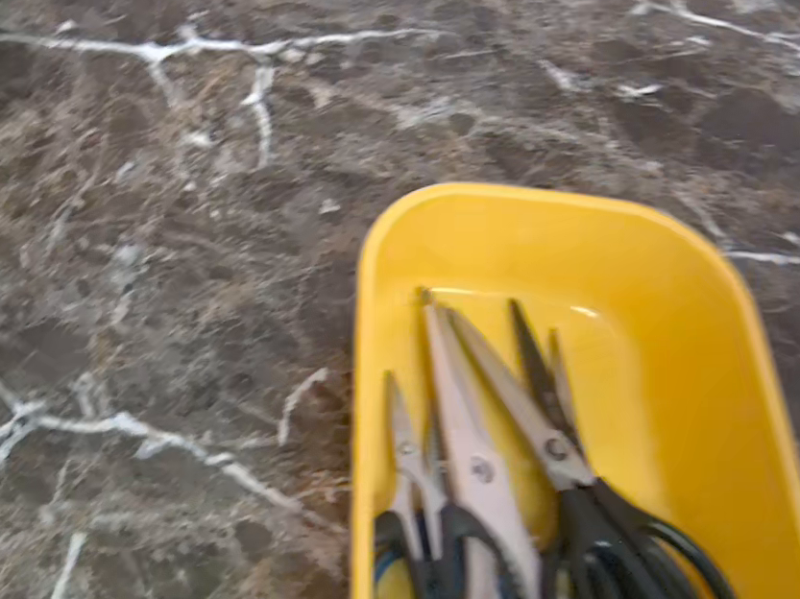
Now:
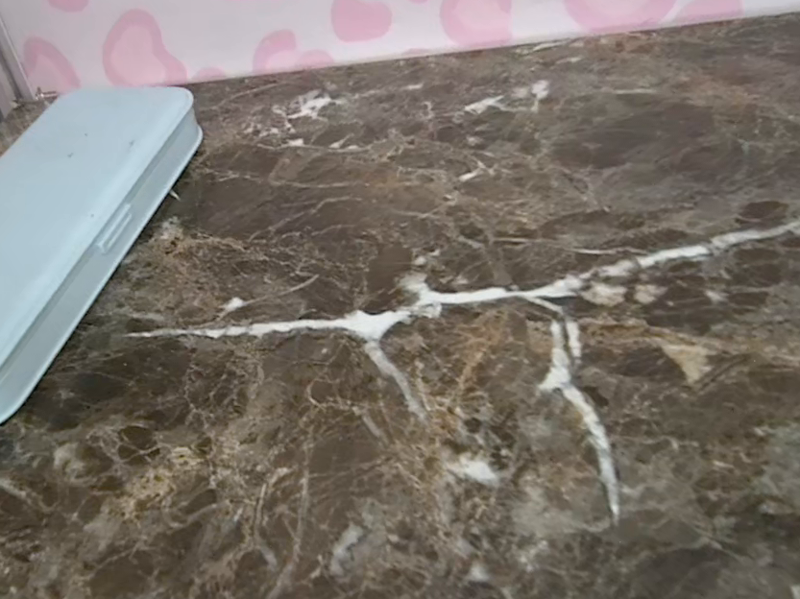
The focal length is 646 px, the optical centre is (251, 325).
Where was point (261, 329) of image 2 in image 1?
[84, 46]
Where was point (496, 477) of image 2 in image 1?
[209, 144]
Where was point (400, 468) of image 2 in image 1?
[159, 136]
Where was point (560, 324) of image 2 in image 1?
[263, 69]
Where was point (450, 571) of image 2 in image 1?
[177, 185]
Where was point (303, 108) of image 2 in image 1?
out of view
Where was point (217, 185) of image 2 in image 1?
out of view
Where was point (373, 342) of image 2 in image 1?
[155, 64]
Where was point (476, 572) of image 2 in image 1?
[189, 186]
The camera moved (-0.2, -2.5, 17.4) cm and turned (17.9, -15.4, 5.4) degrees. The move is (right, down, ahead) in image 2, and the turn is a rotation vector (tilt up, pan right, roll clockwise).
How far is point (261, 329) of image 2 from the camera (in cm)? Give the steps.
In image 1: (84, 46)
Lens distortion: small, but non-square pixels can throw off triangulation
Depth ~ 25.8 cm
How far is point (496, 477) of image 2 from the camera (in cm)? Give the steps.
In image 1: (209, 144)
Lens distortion: small, but non-square pixels can throw off triangulation
Depth ~ 19.7 cm
